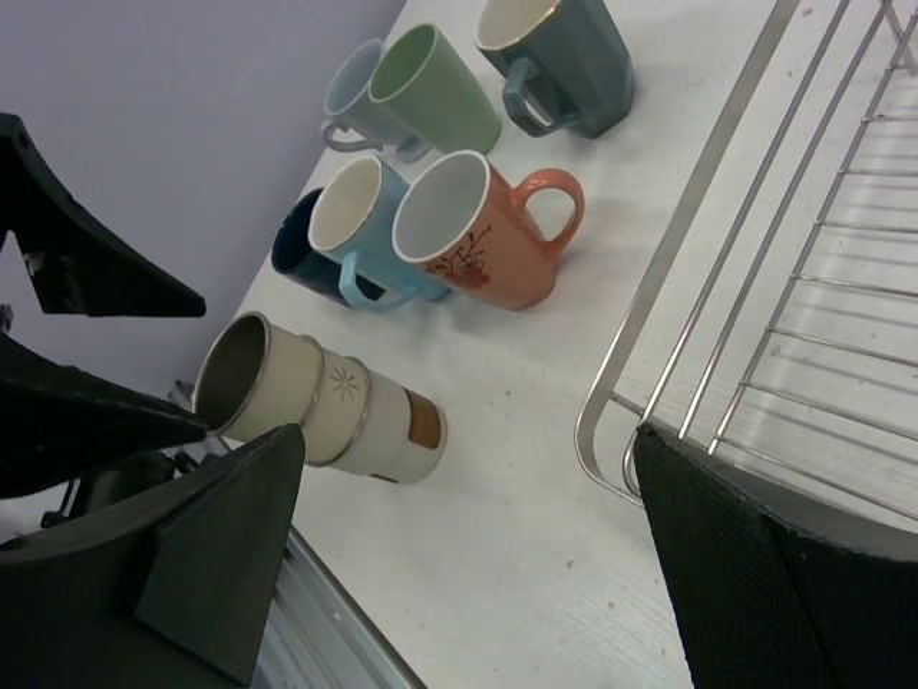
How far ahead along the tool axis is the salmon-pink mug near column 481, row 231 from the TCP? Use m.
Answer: 0.185 m
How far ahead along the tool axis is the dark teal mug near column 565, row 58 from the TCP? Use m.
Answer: 0.299 m
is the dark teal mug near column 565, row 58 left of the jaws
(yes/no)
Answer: no
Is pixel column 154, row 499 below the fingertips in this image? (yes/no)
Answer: yes
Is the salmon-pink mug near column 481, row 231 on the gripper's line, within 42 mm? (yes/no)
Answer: no
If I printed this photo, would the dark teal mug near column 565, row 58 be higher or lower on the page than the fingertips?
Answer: higher
